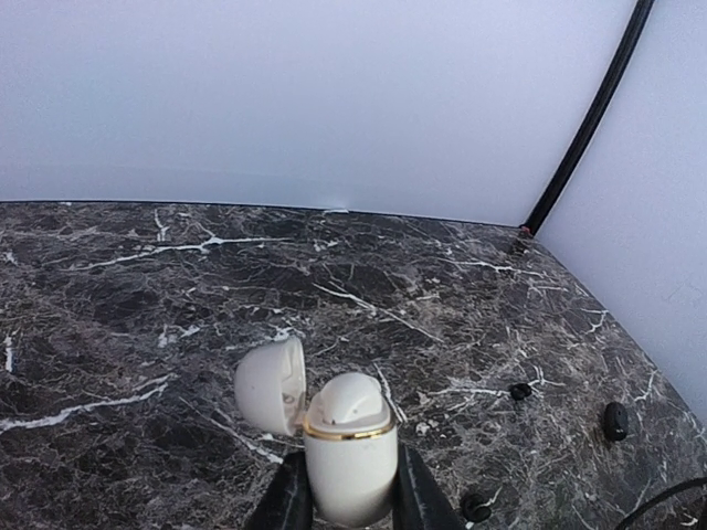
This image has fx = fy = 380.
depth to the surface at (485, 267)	629 mm
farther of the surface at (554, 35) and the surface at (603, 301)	The surface at (603, 301)
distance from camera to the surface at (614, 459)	350 mm
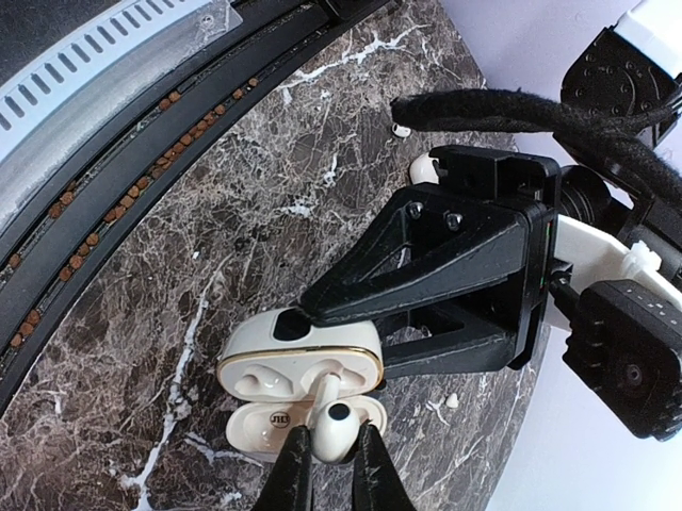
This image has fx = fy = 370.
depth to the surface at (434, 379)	390 mm
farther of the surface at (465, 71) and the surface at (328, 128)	The surface at (465, 71)
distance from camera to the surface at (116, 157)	191 mm
